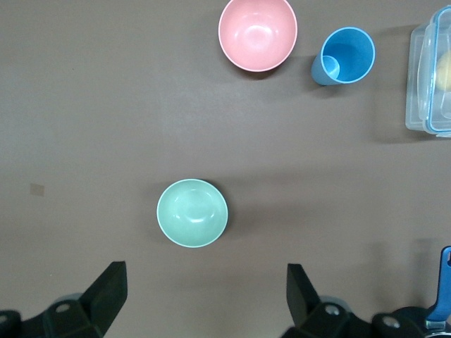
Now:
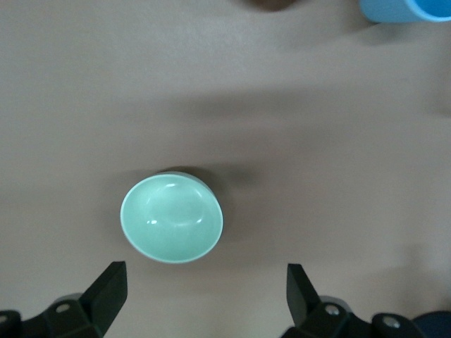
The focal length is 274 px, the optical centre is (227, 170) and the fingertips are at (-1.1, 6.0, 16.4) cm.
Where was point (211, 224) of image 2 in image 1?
[219, 220]
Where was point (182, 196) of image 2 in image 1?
[199, 198]
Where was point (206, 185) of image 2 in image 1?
[217, 190]
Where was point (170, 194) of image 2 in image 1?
[191, 196]
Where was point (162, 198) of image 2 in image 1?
[185, 198]
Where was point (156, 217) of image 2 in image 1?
[180, 213]
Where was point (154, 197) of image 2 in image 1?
[180, 197]
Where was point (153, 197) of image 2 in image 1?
[180, 197]
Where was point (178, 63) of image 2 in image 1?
[200, 110]
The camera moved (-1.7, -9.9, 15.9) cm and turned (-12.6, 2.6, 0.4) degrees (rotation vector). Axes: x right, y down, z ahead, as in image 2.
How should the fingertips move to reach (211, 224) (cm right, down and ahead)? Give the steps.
Same point in image 1: (219, 220)
Lens distortion: small
Without the rotation = (219, 220) rotated by (12.6, -2.6, -0.4) degrees = (207, 159)
Parallax in y = 159 - 224 = -65 px
Pixels from centre = 159 - 170 = -11 px
Depth = (focal length * move down - pixels from centre * move ahead) / parallax = (274 * (-9.9) - (-11) * 15.9) / (-65) = (-2712.6 - (-174.9)) / (-65) = -2537.7 / (-65) = 39.0 cm
Right of the camera = (x - centre x) * depth / focal length = (211 - 227) * 39.0 / 274 = -2.3 cm
Down from the camera = (y - centre y) * depth / focal length = (224 - 170) * 39.0 / 274 = 7.7 cm
From the fingertips = (right, down, depth) - fingertips = (-2.3, 7.7, 39.0) - (-1.1, 6.0, 16.4) = (-1.2, 1.7, 22.6) cm
Would closing now pinch that exact spot? no
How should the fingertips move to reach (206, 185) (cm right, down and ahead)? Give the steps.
Same point in image 1: (217, 190)
Lens distortion: small
Without the rotation = (217, 190) rotated by (12.6, -2.6, -0.4) degrees = (204, 129)
Parallax in y = 129 - 185 = -56 px
Pixels from centre = 129 - 170 = -41 px
Depth = (focal length * move down - pixels from centre * move ahead) / parallax = (274 * (-9.9) - (-41) * 15.9) / (-56) = (-2712.6 - (-651.9)) / (-56) = -2060.7 / (-56) = 36.8 cm
Right of the camera = (x - centre x) * depth / focal length = (206 - 227) * 36.8 / 274 = -2.8 cm
Down from the camera = (y - centre y) * depth / focal length = (185 - 170) * 36.8 / 274 = 2.0 cm
From the fingertips = (right, down, depth) - fingertips = (-2.8, 2.0, 36.8) - (-1.1, 6.0, 16.4) = (-1.7, -4.0, 20.4) cm
Would closing now pinch that exact spot? no
